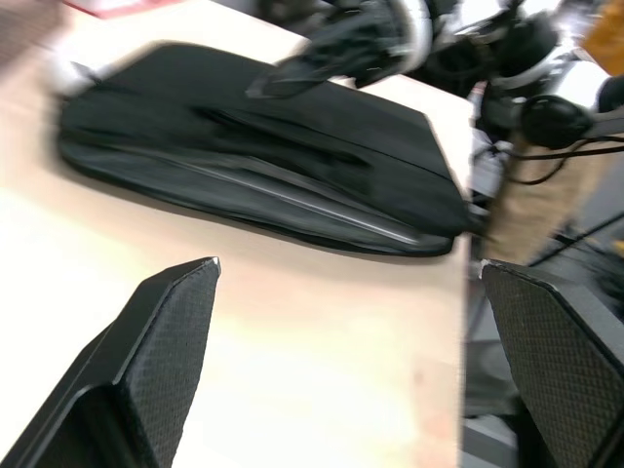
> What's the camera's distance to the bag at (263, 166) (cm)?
32.9 centimeters
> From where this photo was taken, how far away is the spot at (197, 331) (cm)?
8.3 centimeters
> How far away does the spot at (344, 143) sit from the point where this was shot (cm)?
37.3 centimeters
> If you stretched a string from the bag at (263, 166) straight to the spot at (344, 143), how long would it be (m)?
0.090 meters
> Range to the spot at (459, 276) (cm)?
32.3 centimeters
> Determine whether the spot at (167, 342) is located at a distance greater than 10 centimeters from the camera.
No
